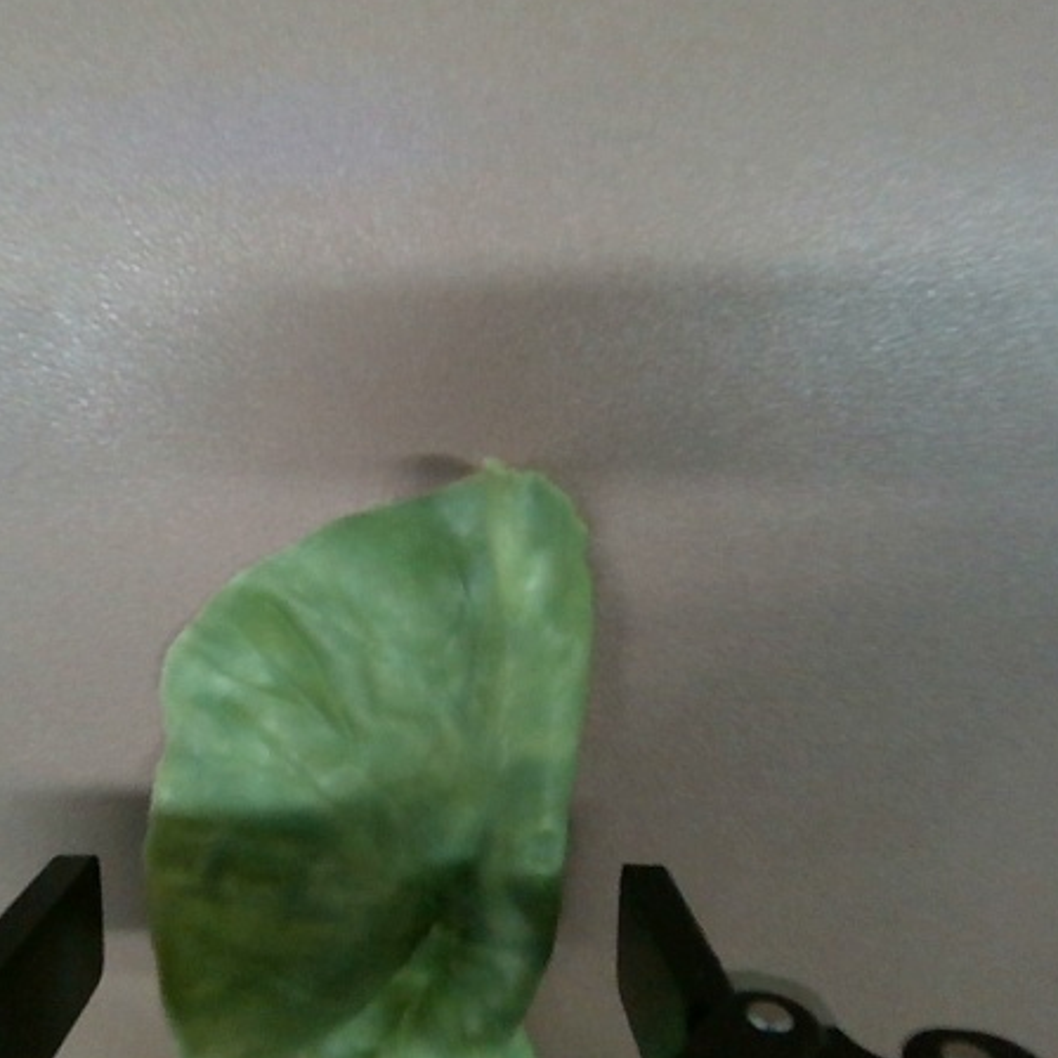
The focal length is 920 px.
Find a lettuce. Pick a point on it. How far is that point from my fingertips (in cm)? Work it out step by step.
Where the fingertips would meet: pixel (360, 911), depth ≈ 16.4 cm
Lettuce: pixel (362, 792), depth ≈ 13.8 cm
Forward = object depth - fingertip depth = 13.8 - 16.4 = -2.6 cm
Right of the fingertips ≈ 0.2 cm
Down from the fingertips ≈ -2.8 cm
Total distance = √(forward² + right² + down²) = √((-2.6)² + 0.2² + (-2.8)²) = 3.8 cm
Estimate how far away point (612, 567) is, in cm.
15.0
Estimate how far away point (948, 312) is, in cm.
14.1
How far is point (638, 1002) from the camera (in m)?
0.137
